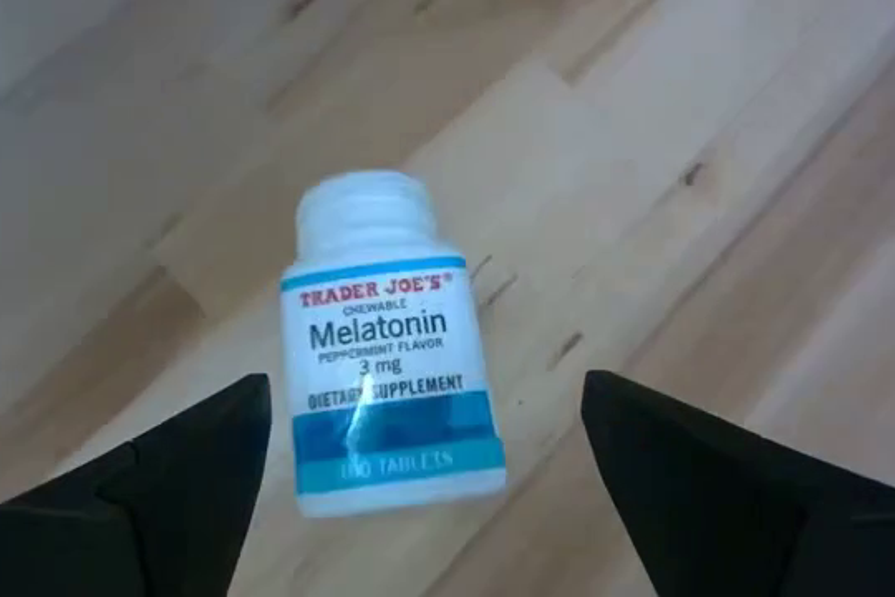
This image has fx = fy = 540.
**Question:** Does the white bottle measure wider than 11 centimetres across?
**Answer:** No.

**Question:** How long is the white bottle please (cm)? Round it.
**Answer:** 8 centimetres.

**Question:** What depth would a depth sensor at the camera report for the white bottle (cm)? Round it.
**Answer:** 13 centimetres.

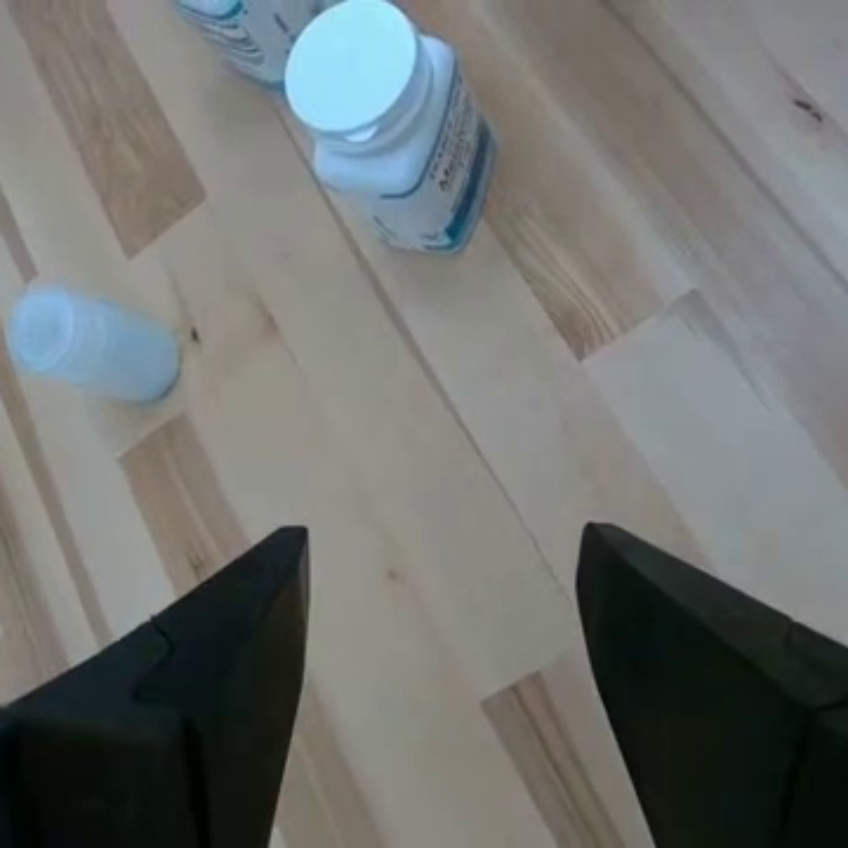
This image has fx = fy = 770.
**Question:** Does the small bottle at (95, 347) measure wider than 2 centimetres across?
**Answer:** Yes.

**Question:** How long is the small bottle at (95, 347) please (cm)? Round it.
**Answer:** 7 centimetres.

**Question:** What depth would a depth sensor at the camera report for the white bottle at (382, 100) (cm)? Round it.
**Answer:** 20 centimetres.

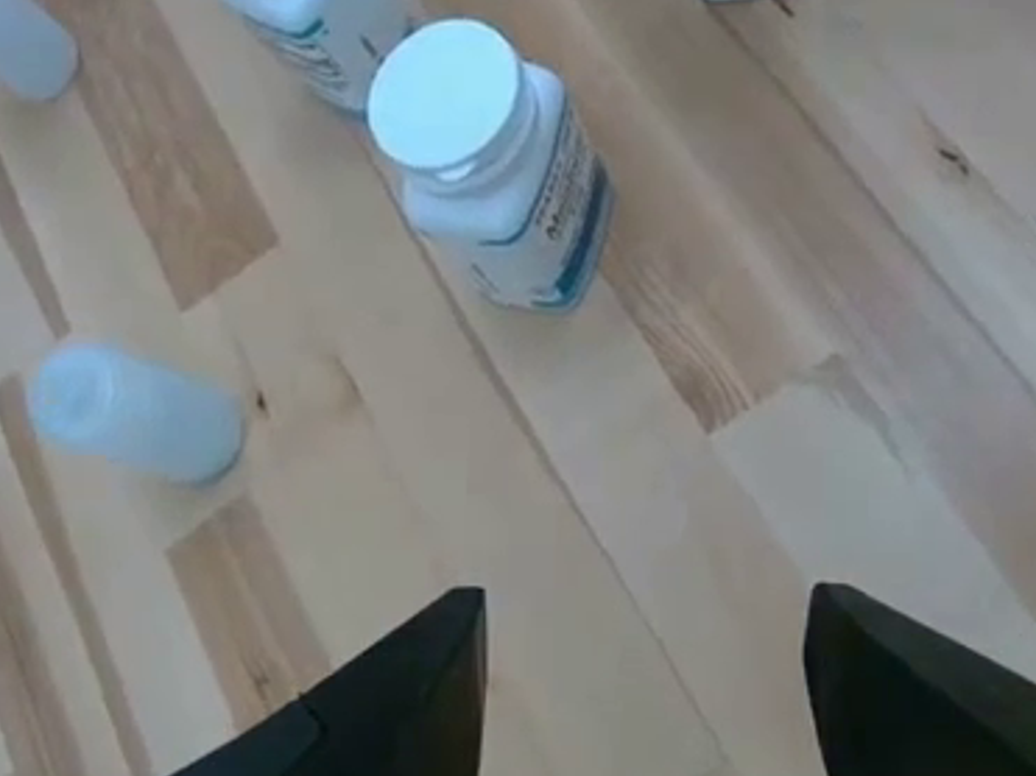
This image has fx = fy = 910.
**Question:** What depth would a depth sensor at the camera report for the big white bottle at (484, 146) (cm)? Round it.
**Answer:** 21 centimetres.

